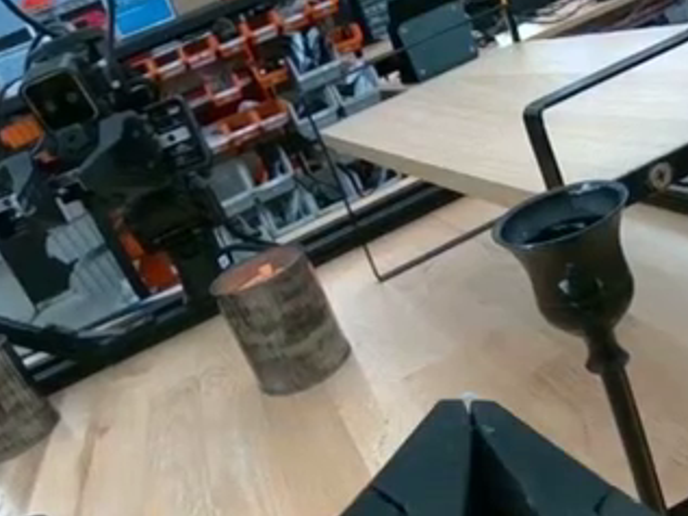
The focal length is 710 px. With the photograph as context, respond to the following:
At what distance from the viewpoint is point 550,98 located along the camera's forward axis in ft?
0.73

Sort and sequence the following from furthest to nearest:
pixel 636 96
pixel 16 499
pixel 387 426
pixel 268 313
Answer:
pixel 16 499 → pixel 268 313 → pixel 387 426 → pixel 636 96

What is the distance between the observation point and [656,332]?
1.304ft

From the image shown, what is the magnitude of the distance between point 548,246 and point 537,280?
0.01 metres

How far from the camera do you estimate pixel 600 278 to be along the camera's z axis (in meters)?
0.15

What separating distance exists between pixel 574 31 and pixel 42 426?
2.25 m

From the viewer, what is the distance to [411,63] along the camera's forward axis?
2.33 metres

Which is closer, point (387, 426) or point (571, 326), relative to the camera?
point (571, 326)

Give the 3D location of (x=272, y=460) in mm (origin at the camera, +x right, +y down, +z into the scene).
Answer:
(-45, 130, 445)

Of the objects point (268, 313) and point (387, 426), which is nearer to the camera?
point (387, 426)

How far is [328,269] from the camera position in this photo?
0.74 metres

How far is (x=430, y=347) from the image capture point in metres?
0.49

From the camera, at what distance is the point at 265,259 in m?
0.54

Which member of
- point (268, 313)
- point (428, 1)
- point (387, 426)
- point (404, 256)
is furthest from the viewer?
point (428, 1)

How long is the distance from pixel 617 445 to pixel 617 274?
0.666 ft

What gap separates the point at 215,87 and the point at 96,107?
1.87 metres

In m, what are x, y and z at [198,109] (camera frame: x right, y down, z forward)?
(-0.470, -0.483, 2.375)

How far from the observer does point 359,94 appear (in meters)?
2.34

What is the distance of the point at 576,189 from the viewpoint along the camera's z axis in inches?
6.87

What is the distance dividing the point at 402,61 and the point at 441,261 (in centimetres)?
184.3

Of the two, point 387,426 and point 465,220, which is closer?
point 387,426

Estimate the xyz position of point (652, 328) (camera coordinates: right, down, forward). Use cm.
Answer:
(18.5, 4.2, 40.4)

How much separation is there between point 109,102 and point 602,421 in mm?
446
